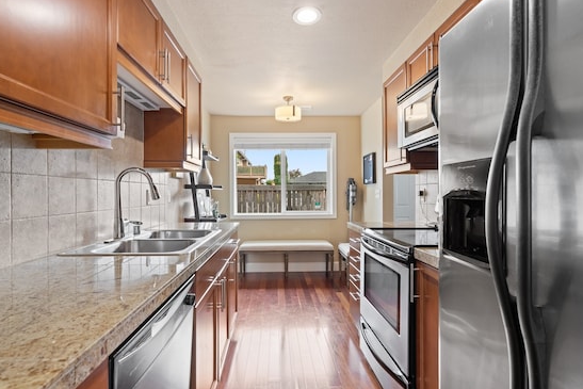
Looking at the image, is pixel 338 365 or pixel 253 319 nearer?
pixel 338 365

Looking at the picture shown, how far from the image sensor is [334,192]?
208 inches

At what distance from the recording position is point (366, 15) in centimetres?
236

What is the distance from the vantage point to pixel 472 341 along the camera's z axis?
0.94 m

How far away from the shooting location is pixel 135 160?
2358 millimetres

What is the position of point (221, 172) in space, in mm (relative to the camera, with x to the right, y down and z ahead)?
(-1078, -342, 5253)

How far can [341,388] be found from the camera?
80.2 inches

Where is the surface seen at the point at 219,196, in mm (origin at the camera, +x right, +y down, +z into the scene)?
(-1113, 35, 5256)

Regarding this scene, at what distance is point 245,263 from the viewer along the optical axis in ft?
16.3

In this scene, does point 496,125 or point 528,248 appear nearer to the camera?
point 528,248

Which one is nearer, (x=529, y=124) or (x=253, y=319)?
(x=529, y=124)

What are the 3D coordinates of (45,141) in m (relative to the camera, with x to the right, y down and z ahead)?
(-0.97, -0.21, 1.37)

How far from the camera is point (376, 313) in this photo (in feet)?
6.80

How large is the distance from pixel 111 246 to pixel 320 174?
156 inches

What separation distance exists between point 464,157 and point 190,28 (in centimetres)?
230

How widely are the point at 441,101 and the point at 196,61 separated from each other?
2526 millimetres

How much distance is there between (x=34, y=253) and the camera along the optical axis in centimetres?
135

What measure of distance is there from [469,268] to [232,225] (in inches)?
86.2

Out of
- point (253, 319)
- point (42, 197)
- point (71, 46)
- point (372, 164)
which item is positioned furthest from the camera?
point (372, 164)

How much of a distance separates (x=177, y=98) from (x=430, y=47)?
1.65 m

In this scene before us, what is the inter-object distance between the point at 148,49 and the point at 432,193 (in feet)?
7.23

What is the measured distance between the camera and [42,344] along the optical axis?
23.6 inches

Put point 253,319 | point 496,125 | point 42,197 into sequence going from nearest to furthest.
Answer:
1. point 496,125
2. point 42,197
3. point 253,319
